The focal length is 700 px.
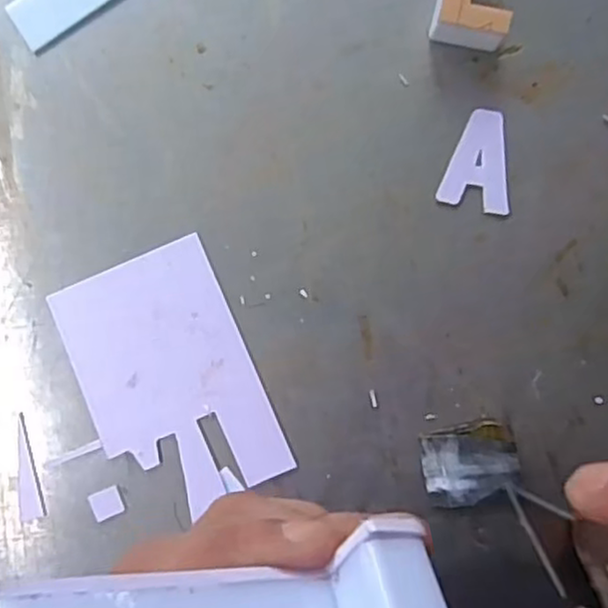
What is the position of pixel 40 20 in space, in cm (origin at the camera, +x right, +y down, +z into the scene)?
(-23.6, -25.3, 59.2)

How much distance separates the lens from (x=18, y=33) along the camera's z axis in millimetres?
594

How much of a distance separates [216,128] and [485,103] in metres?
0.228

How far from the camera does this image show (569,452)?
58.2 cm

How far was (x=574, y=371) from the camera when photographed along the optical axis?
0.587 metres

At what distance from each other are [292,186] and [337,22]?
149 mm

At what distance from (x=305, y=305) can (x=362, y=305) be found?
47mm

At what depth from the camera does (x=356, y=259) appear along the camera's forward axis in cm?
58.5

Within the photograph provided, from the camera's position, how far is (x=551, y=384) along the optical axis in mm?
586

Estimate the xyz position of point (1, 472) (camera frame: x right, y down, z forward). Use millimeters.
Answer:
(-258, 143, 589)

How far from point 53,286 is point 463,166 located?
36.1 centimetres

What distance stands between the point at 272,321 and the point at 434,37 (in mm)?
278

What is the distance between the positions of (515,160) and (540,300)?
0.116m

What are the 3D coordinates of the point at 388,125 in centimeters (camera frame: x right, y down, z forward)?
(7.0, -15.1, 59.1)

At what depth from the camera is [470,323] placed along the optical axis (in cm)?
58.4

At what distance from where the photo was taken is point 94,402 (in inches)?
23.03

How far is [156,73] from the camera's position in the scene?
1.942ft

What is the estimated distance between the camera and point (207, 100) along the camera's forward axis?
1.947 feet
